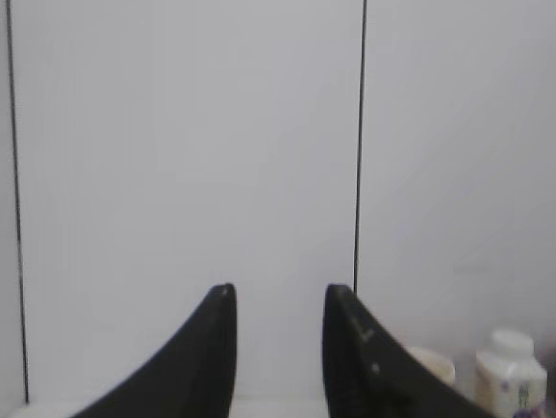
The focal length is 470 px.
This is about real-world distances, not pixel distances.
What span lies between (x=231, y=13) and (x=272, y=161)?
17.7 centimetres

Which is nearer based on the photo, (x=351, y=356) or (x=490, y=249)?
(x=351, y=356)

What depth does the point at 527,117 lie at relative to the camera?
572mm

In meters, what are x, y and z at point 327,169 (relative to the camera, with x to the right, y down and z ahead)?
(0.059, -0.048, 0.567)

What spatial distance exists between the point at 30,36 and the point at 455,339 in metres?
0.628

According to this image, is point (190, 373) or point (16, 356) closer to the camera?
point (190, 373)

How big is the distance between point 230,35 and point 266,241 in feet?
0.811

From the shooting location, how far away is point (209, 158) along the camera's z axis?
1.850 feet

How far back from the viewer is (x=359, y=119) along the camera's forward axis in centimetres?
56.1

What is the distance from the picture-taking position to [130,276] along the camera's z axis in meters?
0.584

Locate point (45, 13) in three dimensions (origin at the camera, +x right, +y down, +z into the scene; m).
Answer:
(-0.267, -0.224, 0.536)

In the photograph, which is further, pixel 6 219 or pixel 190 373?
pixel 6 219

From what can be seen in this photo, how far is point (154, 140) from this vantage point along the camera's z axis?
22.02 inches

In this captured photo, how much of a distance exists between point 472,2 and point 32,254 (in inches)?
23.66

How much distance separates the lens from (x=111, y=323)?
59.2 centimetres

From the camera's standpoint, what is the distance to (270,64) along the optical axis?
0.550 meters

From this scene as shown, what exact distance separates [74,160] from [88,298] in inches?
6.70

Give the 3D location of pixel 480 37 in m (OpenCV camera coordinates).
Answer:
(0.236, -0.201, 0.555)

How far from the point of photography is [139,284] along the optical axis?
0.586 m

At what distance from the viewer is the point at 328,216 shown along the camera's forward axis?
0.574 metres

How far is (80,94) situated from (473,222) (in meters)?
0.495
